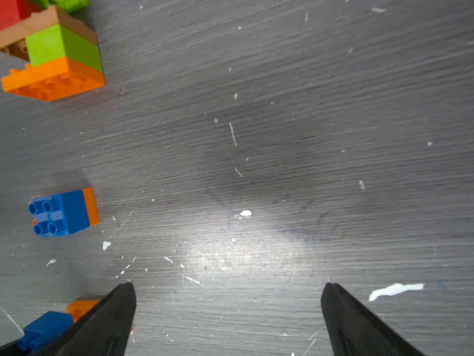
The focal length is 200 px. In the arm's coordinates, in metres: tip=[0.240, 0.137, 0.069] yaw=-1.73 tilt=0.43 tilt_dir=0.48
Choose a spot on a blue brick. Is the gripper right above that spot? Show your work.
Blue brick: pixel (60, 214)
Where the gripper would land: (256, 240)
Gap right in the image ≈ -0.153 m
Gap up in the image ≈ 0.016 m
Image right, in the arm's axes = (cos(yaw), sin(yaw)) = (cos(-1.73), sin(-1.73)) = (-0.159, -0.987)
Image up, in the arm's axes = (-sin(yaw), cos(yaw)) = (0.987, -0.159)
Move = gap right × image right + gap up × image up = -0.153 × (-0.159, -0.987) + 0.016 × (0.987, -0.159) = (0.040, 0.148) m
Target = tip + move = (0.240, 0.137) + (0.040, 0.148) = (0.280, 0.285) m
Length of the move = √(0.040² + 0.148²) = 0.153 m
Lined up (within 0.02 m)? 0.153 ≥ 0.02, so no
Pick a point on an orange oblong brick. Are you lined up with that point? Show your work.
Orange oblong brick: pixel (62, 78)
Where the gripper would land: (256, 240)
Gap right in the image ≈ -0.141 m
Gap up in the image ≈ 0.112 m
Image right, in the arm's axes = (cos(yaw), sin(yaw)) = (cos(-1.73), sin(-1.73)) = (-0.159, -0.987)
Image up, in the arm's axes = (-sin(yaw), cos(yaw)) = (0.987, -0.159)
Move = gap right × image right + gap up × image up = -0.141 × (-0.159, -0.987) + 0.112 × (0.987, -0.159) = (0.133, 0.121) m
Target = tip + move = (0.240, 0.137) + (0.133, 0.121) = (0.373, 0.258) m
Length of the move = √(0.133² + 0.121²) = 0.180 m
Lined up (within 0.02 m)? 0.180 ≥ 0.02, so no
